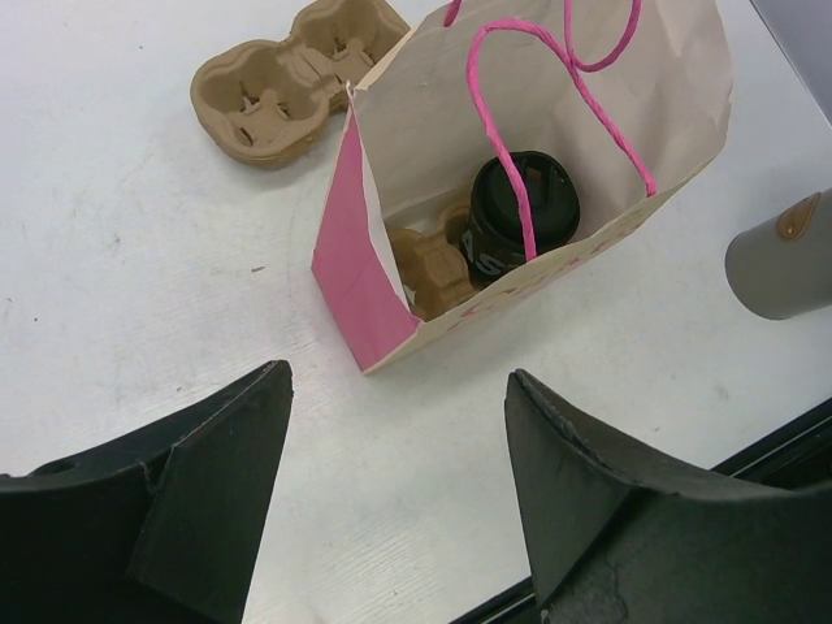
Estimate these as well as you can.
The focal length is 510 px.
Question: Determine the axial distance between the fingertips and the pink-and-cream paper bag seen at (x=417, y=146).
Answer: 23.4 cm

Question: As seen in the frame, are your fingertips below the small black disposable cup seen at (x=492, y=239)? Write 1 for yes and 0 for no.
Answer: 1

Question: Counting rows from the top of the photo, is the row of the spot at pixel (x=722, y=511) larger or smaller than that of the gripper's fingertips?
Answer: larger

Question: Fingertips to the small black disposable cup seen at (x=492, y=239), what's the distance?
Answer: 26.6 cm

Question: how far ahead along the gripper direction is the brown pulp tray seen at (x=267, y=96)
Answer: 38.4 cm

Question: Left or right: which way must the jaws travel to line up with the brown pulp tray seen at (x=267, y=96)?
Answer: left

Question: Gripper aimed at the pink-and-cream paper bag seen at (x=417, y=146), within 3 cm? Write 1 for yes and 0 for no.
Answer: 0

